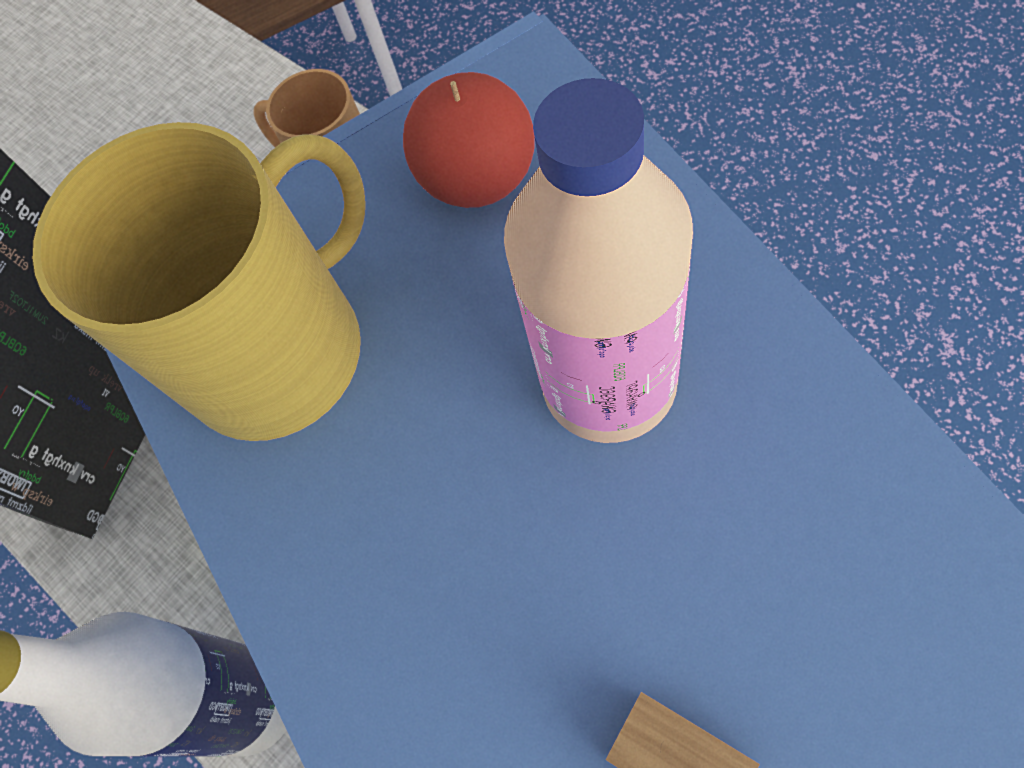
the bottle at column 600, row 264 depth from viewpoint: 26 cm
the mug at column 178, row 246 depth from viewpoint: 39 cm
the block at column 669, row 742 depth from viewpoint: 32 cm
